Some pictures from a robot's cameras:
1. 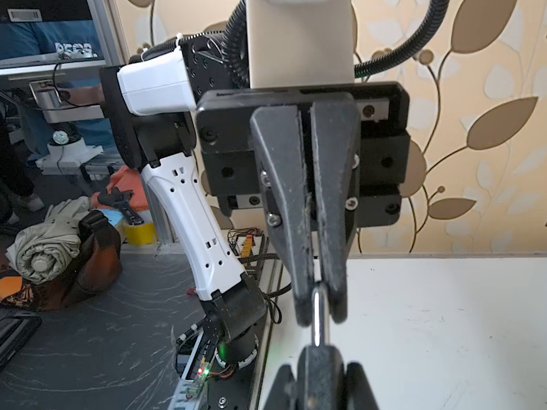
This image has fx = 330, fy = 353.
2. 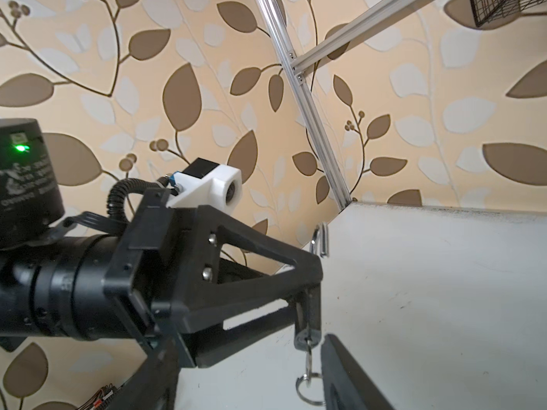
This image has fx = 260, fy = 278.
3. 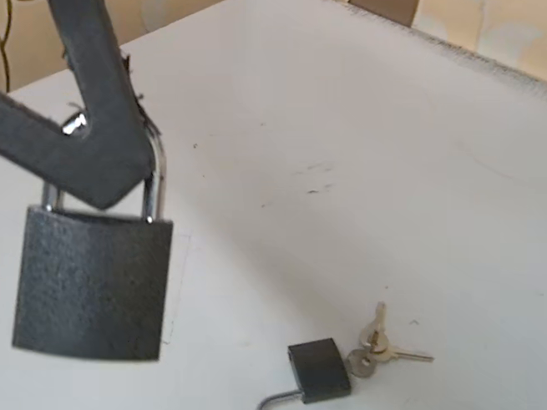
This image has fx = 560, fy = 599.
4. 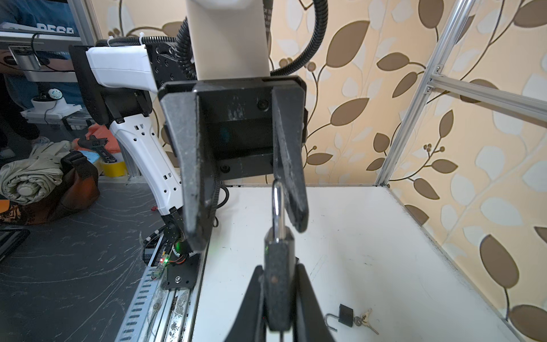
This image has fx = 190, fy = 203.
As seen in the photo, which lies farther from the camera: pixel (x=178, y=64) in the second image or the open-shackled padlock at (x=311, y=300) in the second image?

Pixel (x=178, y=64) in the second image

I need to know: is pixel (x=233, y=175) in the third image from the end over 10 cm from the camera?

Yes

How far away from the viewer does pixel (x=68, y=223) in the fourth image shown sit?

About 51.8 cm

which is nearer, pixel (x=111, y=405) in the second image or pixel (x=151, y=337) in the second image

Pixel (x=111, y=405) in the second image

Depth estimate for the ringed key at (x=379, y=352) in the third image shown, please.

About 36.8 cm

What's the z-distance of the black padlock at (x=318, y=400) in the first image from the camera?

About 7.7 cm

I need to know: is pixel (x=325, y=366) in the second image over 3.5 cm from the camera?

Yes

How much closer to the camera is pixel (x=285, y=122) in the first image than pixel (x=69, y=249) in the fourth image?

33.0 cm

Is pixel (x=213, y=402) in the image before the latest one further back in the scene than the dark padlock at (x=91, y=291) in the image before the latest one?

Yes

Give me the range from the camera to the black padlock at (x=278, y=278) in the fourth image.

About 7.0 cm

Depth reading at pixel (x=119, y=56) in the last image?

About 26.4 cm

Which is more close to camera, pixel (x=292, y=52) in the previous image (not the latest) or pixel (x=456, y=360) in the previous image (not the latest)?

Pixel (x=456, y=360) in the previous image (not the latest)

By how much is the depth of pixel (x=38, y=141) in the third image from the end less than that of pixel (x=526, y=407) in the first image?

30.8 cm

